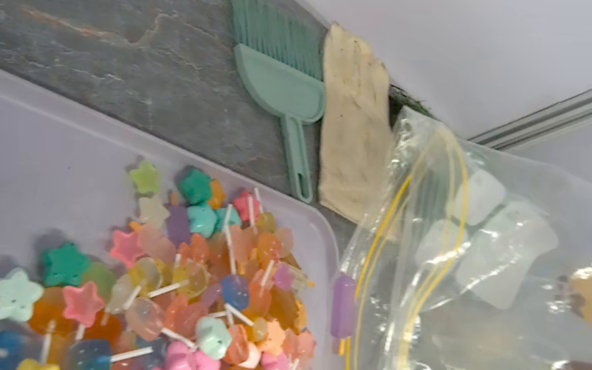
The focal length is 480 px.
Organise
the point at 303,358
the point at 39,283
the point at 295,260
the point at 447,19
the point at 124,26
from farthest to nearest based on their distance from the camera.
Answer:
the point at 447,19
the point at 295,260
the point at 303,358
the point at 124,26
the point at 39,283

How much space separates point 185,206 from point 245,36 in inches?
7.08

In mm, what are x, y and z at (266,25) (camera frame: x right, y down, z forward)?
(-27, -144, 465)

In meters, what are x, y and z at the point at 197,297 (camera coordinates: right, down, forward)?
(-0.060, 0.065, 0.298)

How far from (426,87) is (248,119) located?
42.2 centimetres

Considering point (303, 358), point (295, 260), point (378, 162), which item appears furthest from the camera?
point (378, 162)

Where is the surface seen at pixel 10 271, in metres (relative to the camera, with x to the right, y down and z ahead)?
(-0.136, 0.039, 0.232)

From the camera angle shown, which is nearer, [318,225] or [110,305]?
[110,305]

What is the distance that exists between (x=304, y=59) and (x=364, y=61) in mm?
121

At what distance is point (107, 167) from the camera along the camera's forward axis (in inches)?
11.61

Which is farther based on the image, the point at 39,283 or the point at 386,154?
the point at 386,154

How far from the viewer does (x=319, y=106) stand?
1.625 ft

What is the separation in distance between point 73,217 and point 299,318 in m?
0.18

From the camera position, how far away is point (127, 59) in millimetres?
337

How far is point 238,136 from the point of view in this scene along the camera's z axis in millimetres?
400

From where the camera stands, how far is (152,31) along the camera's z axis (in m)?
0.36

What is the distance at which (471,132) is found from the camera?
0.86 metres

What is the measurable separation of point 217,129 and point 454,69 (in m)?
0.46

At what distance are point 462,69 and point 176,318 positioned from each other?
58.8 cm

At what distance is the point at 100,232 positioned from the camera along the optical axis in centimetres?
27.9

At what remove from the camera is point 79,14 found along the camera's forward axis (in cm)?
31.9

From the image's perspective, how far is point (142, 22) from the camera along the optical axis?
1.177 ft

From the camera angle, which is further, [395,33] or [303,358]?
[395,33]
